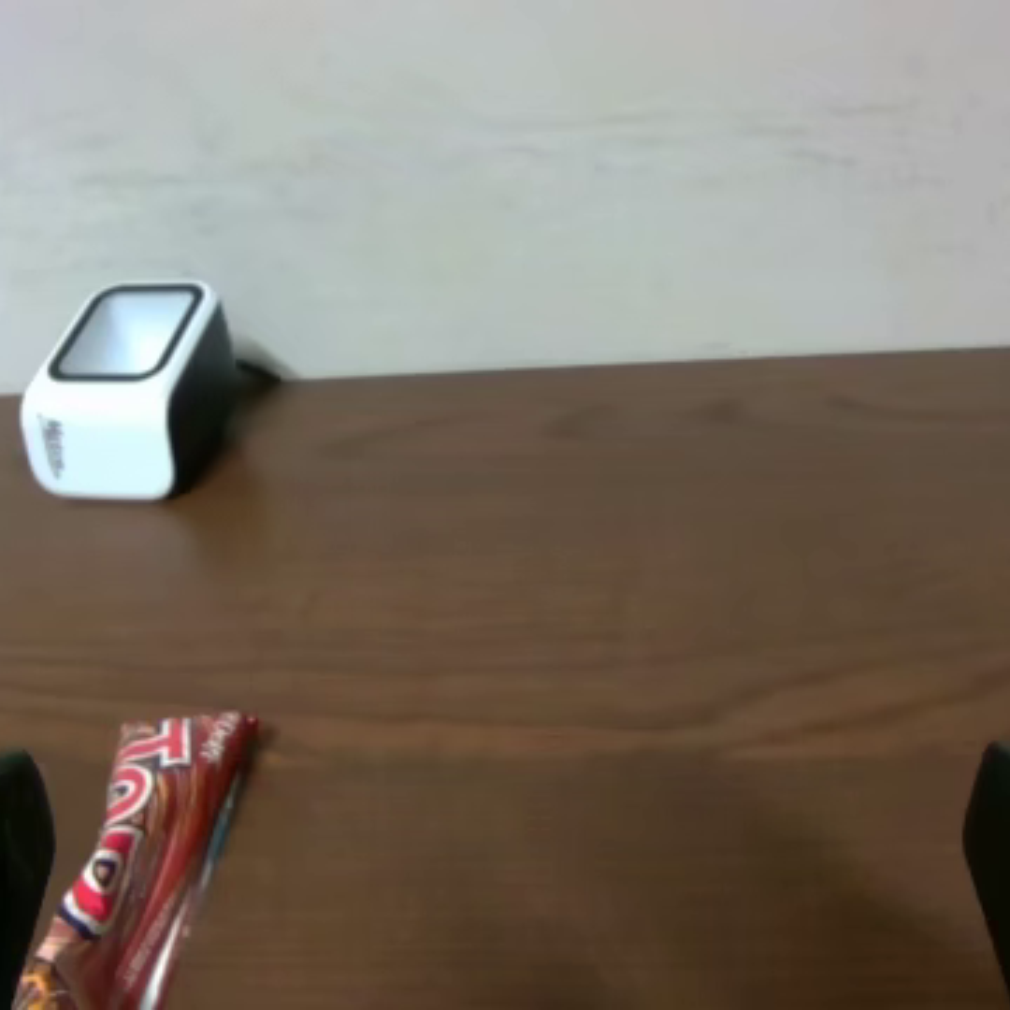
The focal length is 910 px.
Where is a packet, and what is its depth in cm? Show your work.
Location: (164, 871)
Endpoints: (97, 849), (202, 889)
Size in the image = sqrt((202 - 97)**2 + (889 - 849)**2) = 112 px
Physical size ~ 3.4 cm
Distance = focal length * physical size / size in the image = 910 * 3.4 / 112 = 27.6 cm
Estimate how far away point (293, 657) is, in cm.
37.1
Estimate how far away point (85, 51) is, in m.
0.524
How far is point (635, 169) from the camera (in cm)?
53.9
